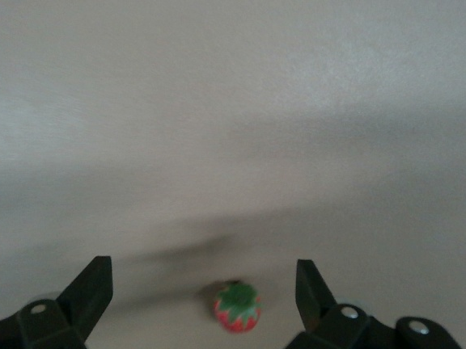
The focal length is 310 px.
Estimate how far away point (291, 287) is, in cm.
22.8
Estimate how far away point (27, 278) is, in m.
0.210
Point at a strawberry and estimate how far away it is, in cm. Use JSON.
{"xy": [238, 306], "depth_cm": 20.4}
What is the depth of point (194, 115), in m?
0.210
